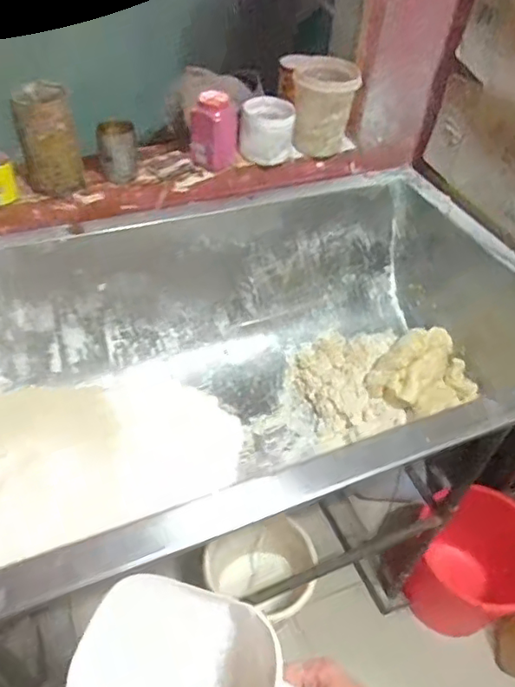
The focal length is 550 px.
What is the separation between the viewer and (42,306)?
43.24 inches

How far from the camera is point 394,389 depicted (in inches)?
45.93

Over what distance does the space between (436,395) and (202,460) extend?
50.1cm

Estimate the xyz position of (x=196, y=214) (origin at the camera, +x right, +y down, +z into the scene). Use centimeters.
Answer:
(-13.2, -27.7, 118.5)

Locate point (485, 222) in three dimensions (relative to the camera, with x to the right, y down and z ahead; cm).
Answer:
(48.9, -25.9, 117.7)

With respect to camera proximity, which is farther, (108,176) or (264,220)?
(264,220)

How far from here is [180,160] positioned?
117.6 centimetres

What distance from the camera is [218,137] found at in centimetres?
112.7

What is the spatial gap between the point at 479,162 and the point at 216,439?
2.639ft

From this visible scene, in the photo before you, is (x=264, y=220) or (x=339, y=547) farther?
(x=339, y=547)

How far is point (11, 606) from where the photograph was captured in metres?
0.595

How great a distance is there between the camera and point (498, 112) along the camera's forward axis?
1.087 meters

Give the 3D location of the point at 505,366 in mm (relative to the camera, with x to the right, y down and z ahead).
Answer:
(551, 51, 1219)

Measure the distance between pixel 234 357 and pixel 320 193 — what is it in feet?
1.406

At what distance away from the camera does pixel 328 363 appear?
1304 mm

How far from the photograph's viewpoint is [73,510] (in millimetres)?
939

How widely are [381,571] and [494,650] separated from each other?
0.311 meters

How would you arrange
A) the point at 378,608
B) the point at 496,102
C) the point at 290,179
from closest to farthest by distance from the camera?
the point at 496,102, the point at 290,179, the point at 378,608

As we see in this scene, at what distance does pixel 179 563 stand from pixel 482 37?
3.995 ft

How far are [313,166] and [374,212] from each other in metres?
0.189

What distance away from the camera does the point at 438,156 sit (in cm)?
126.3

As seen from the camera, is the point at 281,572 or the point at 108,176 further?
the point at 281,572

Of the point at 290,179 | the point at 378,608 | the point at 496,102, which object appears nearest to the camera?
the point at 496,102
